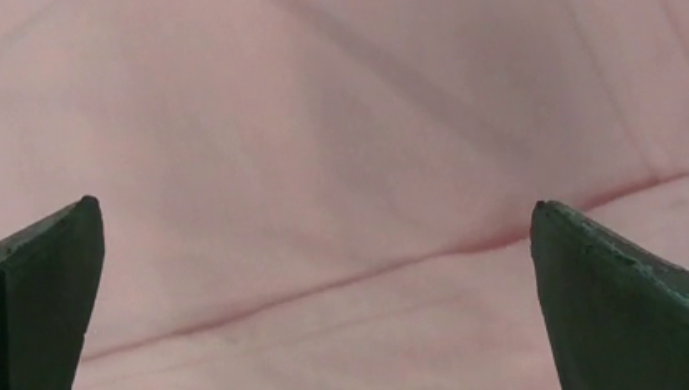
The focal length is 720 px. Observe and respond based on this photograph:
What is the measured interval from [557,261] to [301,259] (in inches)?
5.06

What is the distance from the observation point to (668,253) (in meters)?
0.214

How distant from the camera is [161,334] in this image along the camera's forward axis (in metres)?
0.274

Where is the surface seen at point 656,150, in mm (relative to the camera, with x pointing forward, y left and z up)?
(209, -91, 13)

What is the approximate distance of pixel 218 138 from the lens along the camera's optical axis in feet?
0.828

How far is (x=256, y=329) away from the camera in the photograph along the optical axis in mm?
261

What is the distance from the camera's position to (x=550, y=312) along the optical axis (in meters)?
0.140

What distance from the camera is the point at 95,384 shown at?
288 mm

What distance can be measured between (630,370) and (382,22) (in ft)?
0.487

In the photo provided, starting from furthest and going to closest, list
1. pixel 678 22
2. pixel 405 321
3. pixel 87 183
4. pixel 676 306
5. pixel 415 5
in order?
1. pixel 87 183
2. pixel 405 321
3. pixel 415 5
4. pixel 678 22
5. pixel 676 306

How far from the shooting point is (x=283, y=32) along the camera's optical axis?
238 millimetres

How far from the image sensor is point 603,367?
0.114 meters

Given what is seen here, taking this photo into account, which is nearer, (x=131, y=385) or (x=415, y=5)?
(x=415, y=5)

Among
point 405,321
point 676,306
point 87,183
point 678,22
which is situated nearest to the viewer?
point 676,306

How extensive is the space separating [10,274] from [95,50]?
0.175 m

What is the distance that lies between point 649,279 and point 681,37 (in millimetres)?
126

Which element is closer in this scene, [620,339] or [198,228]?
[620,339]

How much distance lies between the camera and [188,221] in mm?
262

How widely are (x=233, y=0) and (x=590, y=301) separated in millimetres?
167

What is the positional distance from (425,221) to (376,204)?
0.017 m

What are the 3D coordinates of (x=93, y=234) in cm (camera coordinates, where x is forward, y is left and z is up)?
(14.5, 5.0, -0.8)

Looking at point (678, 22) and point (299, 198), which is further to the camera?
point (299, 198)

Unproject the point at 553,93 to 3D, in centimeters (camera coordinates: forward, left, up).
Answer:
(21.5, -6.3, 3.1)
